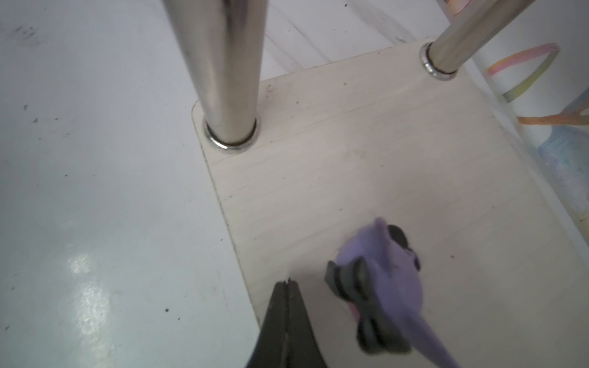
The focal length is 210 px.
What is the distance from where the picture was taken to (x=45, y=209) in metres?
0.141

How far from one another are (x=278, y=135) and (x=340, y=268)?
2.85 inches

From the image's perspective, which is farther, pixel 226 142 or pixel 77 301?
pixel 77 301

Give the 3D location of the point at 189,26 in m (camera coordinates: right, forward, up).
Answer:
(-0.026, 0.048, 0.036)

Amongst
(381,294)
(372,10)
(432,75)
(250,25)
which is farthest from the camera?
(372,10)

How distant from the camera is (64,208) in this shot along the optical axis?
144 millimetres

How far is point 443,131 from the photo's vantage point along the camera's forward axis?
0.481 feet

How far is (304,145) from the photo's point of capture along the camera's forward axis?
12.2cm

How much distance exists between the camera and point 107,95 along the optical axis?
16.4 cm

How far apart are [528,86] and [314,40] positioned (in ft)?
0.900

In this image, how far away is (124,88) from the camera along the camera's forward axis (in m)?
0.168

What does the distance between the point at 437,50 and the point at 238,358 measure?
244 mm

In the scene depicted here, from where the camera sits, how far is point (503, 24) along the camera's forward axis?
0.408 ft

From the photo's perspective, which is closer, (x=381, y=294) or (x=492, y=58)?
(x=381, y=294)

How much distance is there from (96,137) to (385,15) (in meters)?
0.322

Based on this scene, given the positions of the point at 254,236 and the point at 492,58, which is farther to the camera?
the point at 492,58

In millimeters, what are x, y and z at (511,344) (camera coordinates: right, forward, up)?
(116, 126, -80)

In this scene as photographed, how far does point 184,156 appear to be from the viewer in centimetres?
16.9

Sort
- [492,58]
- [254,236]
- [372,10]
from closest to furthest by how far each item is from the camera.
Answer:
[254,236] → [372,10] → [492,58]

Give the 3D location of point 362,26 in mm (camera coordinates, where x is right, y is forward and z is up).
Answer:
(78, 239, 171)

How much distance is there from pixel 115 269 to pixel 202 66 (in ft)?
0.512

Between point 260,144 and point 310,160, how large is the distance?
29mm

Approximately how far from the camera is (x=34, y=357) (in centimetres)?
12.8
